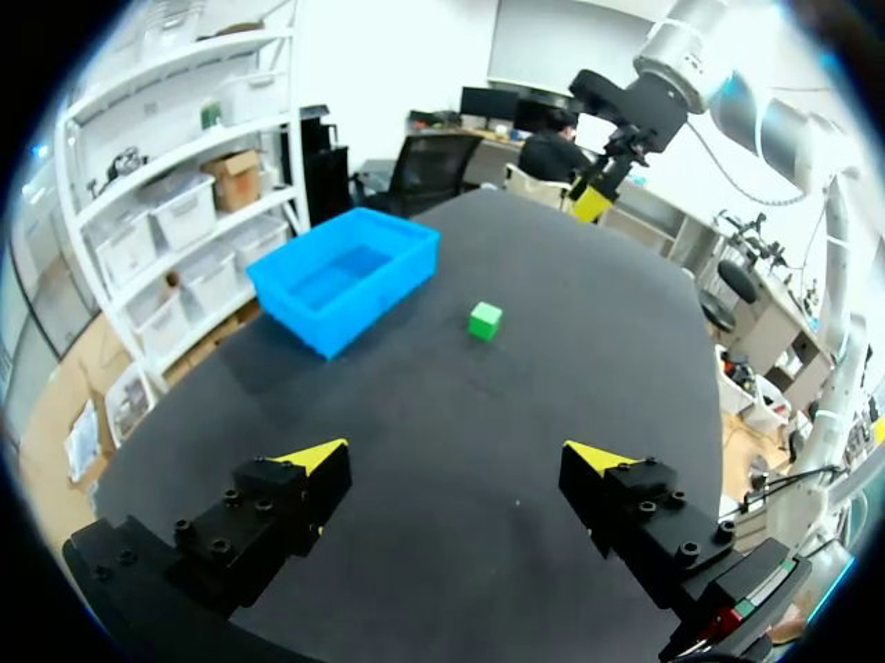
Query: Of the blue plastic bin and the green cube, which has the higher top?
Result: The blue plastic bin
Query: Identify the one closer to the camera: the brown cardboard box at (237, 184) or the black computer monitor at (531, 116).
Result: The brown cardboard box
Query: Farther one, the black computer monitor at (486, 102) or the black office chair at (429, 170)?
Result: The black computer monitor
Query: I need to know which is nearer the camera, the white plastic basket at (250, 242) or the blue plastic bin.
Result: The blue plastic bin
